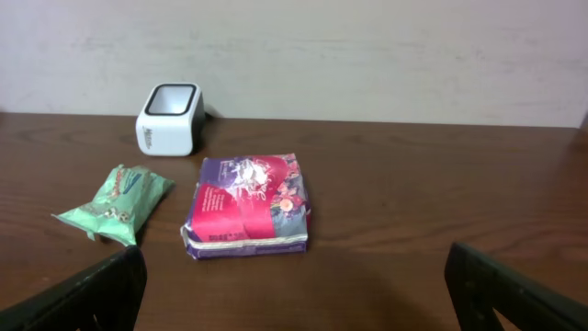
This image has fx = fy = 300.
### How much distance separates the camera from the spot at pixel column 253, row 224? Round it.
29 centimetres or so.

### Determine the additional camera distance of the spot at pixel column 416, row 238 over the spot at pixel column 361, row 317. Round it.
Roughly 8 centimetres farther from the camera.

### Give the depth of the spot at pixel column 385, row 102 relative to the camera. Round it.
The depth is 59 centimetres.

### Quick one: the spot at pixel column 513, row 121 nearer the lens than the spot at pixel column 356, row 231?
No.

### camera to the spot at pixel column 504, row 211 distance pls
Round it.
Approximately 37 centimetres.

